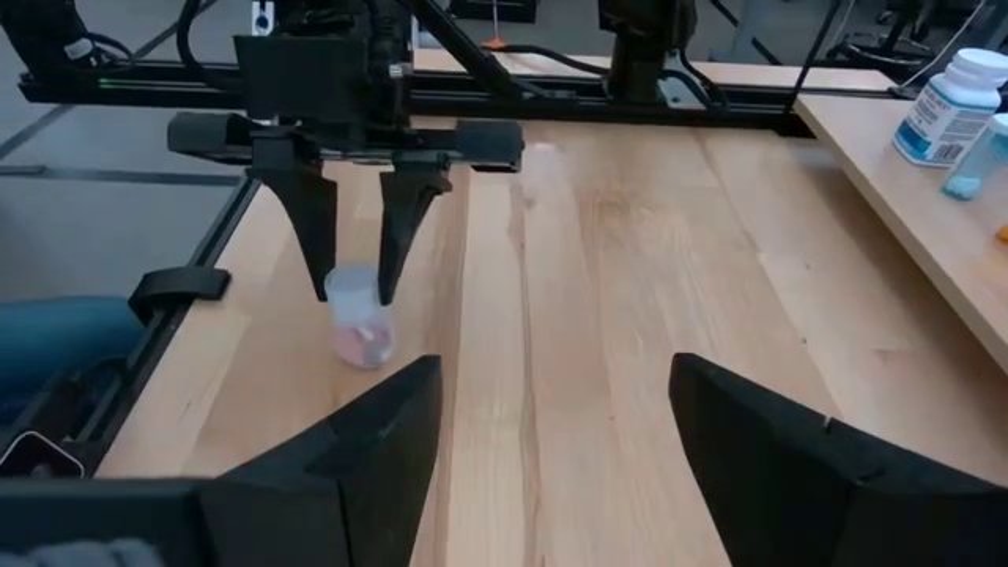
Quick check: width of the white cap at pixel column 352, row 281?

Around 0.03 metres.

In three-dimensional space, how far apart are the medicine bottle at pixel column 956, row 103 and the white cap at pixel column 352, row 281?

Around 0.47 metres.

the white cap at pixel column 352, row 281 vs the medicine bottle at pixel column 956, row 103, which is further away

The medicine bottle.

